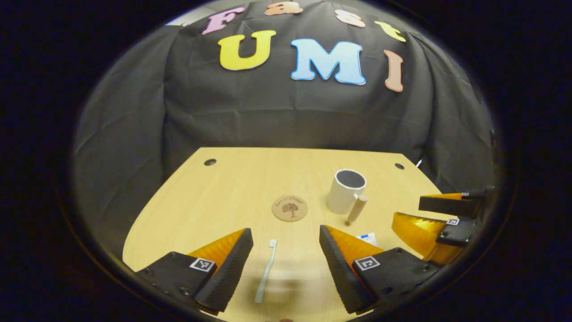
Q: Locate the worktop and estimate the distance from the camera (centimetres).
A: (250, 179), 52.5cm
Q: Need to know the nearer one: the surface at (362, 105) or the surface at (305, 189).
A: The surface at (305, 189) sits closer.
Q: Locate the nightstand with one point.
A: I don't see a nightstand.
